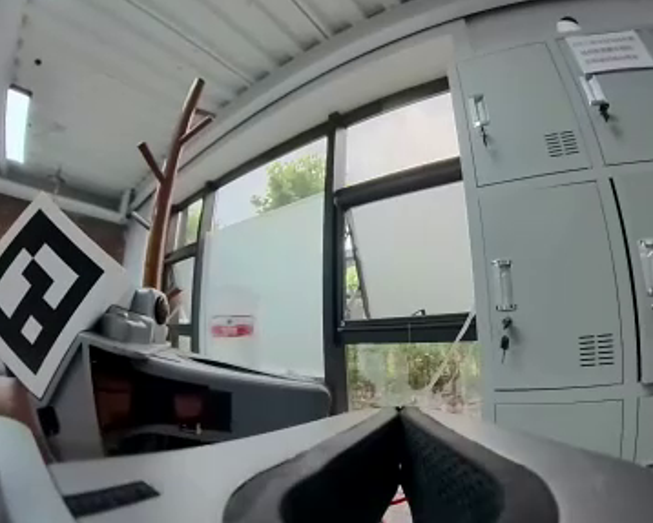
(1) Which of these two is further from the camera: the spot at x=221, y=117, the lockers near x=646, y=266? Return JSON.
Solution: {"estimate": "spot at x=221, y=117"}
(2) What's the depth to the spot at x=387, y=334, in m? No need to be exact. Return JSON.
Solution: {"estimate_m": 1.38}
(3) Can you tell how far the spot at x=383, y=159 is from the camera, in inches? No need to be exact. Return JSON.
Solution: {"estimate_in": 67}
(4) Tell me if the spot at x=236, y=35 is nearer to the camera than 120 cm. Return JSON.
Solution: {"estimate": false}
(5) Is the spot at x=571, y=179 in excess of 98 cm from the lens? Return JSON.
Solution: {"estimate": false}
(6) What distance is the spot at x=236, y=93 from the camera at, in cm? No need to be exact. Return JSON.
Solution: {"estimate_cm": 211}
